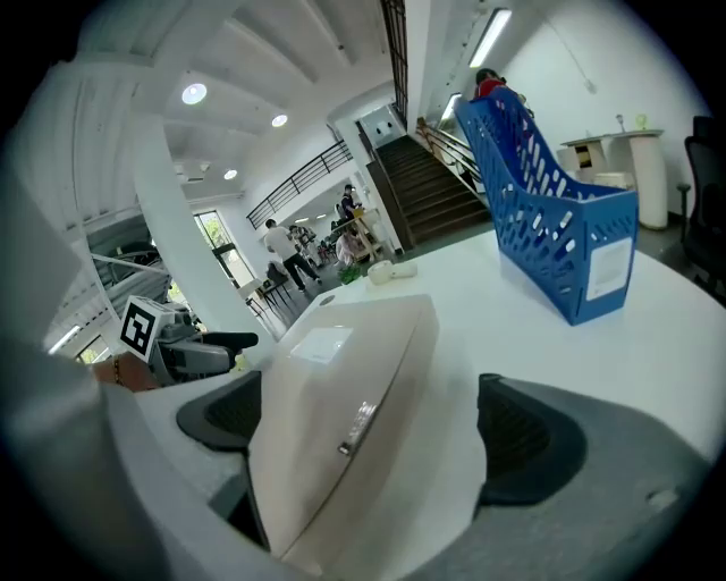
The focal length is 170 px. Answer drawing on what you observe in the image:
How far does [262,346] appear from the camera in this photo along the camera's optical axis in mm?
1062

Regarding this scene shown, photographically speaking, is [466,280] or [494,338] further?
[466,280]

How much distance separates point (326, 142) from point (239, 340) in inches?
299.45

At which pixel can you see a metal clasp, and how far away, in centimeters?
(359,427), 10.0 centimeters

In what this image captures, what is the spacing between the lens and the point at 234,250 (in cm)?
649.9

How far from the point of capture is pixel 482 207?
2152 millimetres

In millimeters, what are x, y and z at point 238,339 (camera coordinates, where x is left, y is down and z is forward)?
(228, 89, 261)

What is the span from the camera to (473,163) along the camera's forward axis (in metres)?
1.926

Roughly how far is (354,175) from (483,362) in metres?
6.830

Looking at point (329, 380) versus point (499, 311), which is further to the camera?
point (499, 311)

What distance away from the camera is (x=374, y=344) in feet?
0.562

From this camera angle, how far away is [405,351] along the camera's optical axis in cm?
14.6

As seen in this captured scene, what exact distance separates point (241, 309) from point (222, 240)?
7.773 m

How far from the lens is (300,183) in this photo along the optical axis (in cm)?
599.9

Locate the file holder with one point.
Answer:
[555, 216]

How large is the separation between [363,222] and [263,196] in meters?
7.132

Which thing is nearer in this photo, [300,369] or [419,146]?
[300,369]

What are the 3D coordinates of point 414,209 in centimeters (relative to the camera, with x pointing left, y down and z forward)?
(-87.4, -143.3, 278.7)

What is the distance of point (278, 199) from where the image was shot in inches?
254.98
